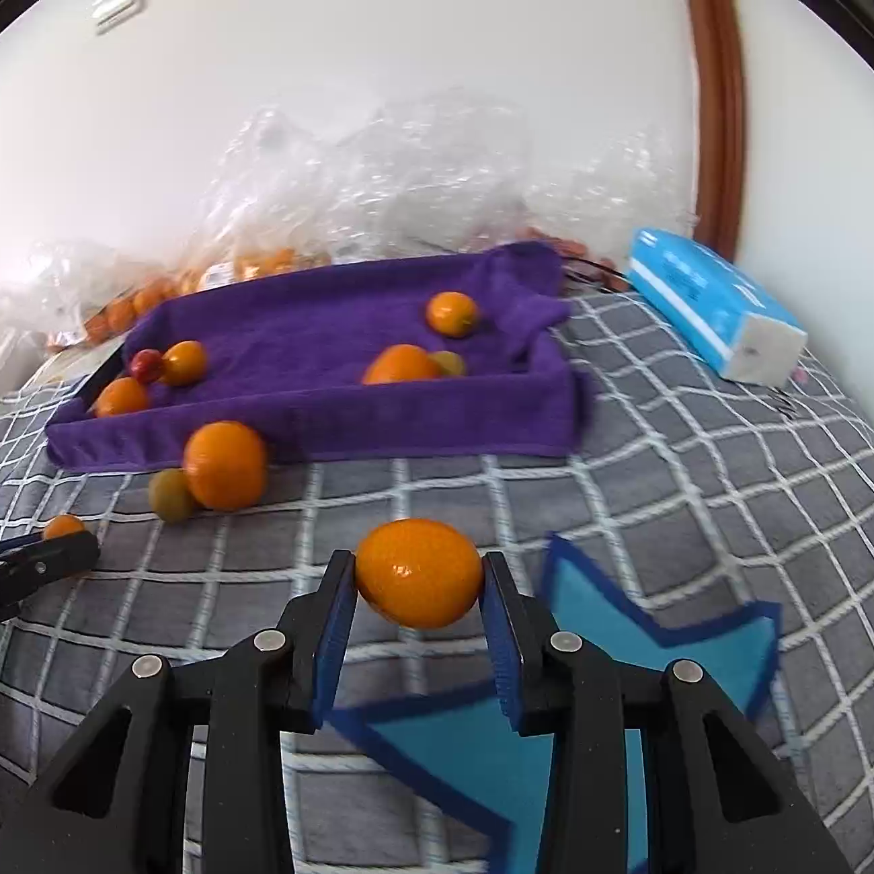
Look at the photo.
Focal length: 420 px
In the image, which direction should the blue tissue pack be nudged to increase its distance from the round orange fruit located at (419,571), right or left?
Right.
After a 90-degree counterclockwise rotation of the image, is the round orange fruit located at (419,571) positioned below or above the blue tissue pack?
Below.
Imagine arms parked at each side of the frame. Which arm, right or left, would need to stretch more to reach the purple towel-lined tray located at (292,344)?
Right.
